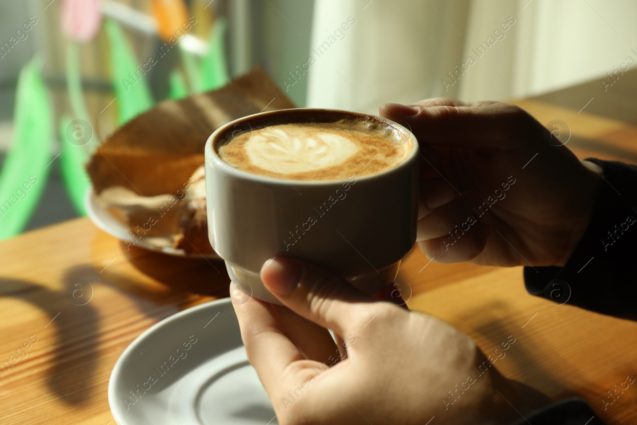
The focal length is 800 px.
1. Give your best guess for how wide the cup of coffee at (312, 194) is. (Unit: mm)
94
